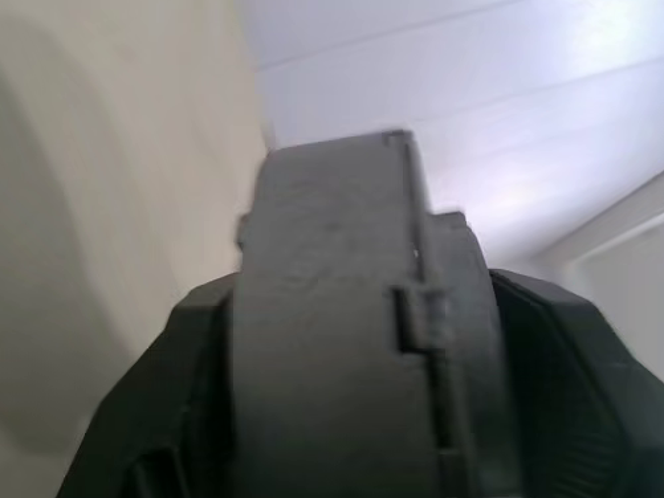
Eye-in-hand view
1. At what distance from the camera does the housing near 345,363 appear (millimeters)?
69 mm
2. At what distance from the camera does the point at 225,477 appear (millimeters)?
75 mm
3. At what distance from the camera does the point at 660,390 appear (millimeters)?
65 mm
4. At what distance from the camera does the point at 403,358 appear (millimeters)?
69 mm
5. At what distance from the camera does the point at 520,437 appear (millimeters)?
77 mm
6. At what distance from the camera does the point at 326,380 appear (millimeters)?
69 mm
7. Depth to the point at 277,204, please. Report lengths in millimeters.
89 mm
